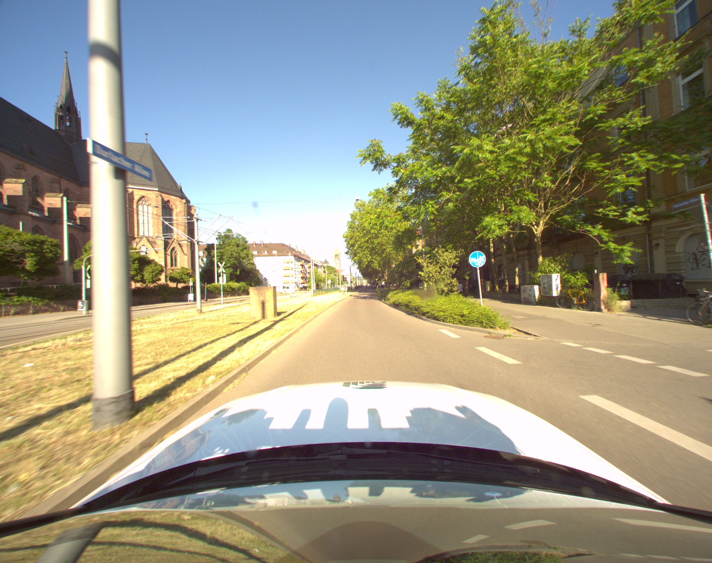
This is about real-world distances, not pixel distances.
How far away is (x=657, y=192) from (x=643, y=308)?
24.9 ft

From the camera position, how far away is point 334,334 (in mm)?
8444

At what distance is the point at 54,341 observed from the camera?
10.1 meters

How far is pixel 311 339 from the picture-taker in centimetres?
778

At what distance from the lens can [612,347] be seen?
5.92 m

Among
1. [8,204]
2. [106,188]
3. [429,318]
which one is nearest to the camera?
[106,188]

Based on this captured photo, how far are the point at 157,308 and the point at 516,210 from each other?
123ft

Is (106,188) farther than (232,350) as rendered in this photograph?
No

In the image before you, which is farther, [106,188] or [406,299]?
[406,299]

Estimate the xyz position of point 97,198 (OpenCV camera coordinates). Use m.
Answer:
(-2.83, -0.86, 2.85)

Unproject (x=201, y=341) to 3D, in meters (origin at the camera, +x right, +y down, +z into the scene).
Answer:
(-5.05, 1.91, 8.46)

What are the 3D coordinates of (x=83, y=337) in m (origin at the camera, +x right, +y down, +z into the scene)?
(-11.21, 2.30, 10.75)

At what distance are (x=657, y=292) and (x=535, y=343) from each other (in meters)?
9.31

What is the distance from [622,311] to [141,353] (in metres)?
16.2

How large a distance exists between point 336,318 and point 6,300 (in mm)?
30196

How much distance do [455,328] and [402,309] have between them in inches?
265

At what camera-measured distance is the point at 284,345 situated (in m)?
6.98

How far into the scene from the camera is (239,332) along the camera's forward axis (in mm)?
9498

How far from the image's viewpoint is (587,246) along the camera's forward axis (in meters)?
18.3

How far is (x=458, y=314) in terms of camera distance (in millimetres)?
9527

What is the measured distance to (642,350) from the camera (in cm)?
557

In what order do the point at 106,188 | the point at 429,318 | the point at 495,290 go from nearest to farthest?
1. the point at 106,188
2. the point at 429,318
3. the point at 495,290

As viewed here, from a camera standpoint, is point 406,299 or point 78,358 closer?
point 78,358
